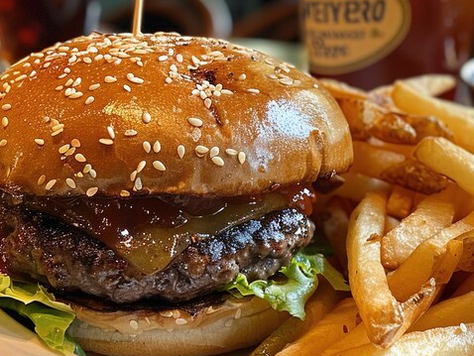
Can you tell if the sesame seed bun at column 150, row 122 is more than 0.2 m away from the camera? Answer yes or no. Yes
